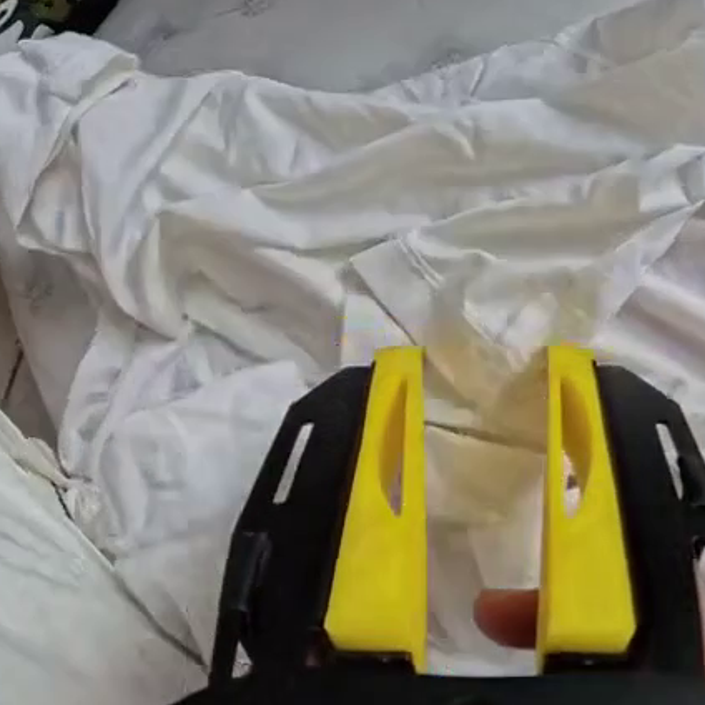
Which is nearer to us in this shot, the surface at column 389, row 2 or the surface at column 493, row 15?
I'd say the surface at column 493, row 15.

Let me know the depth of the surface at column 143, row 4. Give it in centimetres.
42.5 cm or so.

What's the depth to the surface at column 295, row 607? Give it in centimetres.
Close to 6.6 cm.

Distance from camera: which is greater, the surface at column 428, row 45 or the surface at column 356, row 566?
The surface at column 428, row 45, by depth.

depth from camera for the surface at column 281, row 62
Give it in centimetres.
29.8 cm, roughly.

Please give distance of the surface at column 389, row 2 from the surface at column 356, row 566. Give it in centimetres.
Estimated: 33.9 cm.

